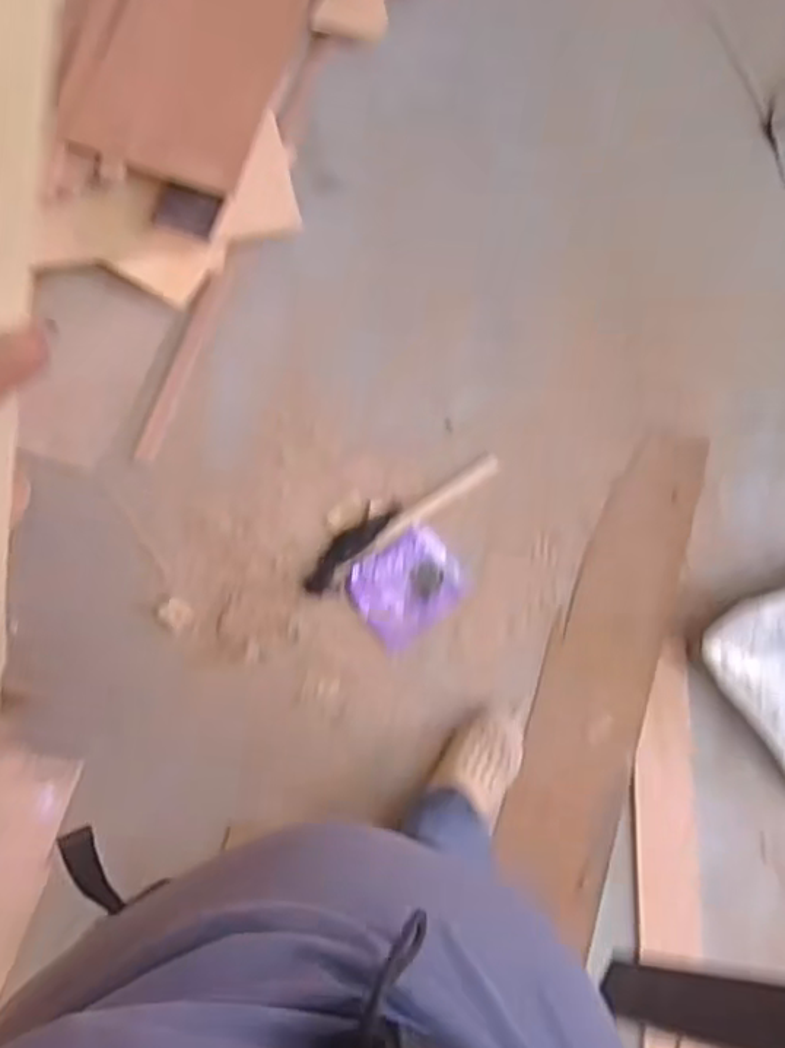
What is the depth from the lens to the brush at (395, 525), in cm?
143.9
